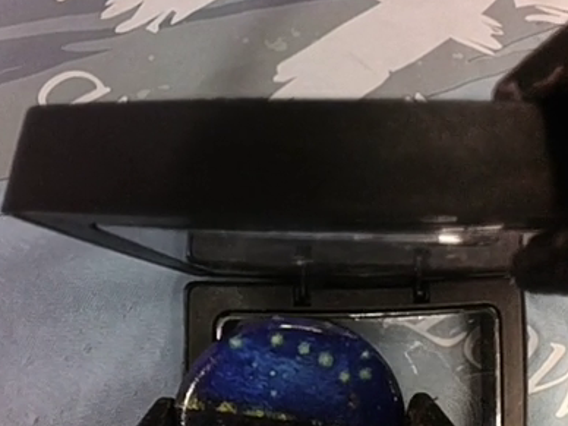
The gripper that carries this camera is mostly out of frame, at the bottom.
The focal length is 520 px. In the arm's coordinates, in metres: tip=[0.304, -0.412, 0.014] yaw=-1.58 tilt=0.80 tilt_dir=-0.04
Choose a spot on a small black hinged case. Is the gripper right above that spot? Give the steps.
Small black hinged case: pixel (387, 214)
Where the gripper would land: (291, 419)
Error right in the picture: about 0.007 m
Error up in the picture: about 0.026 m
Picture right, in the arm's axes = (cos(yaw), sin(yaw)) = (cos(-1.58), sin(-1.58)) = (-0.009, -1.000)
Picture up, in the arm's axes = (-sin(yaw), cos(yaw)) = (1.000, -0.009)
Move = error right * picture right + error up * picture up = 0.007 * (-0.009, -1.000) + 0.026 * (1.000, -0.009) = (0.026, -0.007) m
New position = tip + move = (0.304, -0.412) + (0.026, -0.007) = (0.330, -0.419) m
Distance to move = sqrt(0.026^2 + (-0.007)^2) = 0.027 m
Lined up (within 0.02 m)? 0.027 >= 0.02, so no
